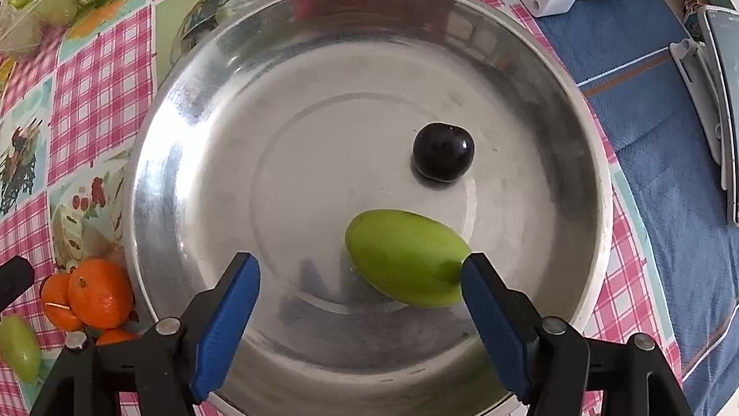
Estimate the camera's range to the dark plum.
Around 142 mm.
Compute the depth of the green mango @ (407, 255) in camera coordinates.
Approximately 123 mm.
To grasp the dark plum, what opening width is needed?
That'd be about 27 mm.
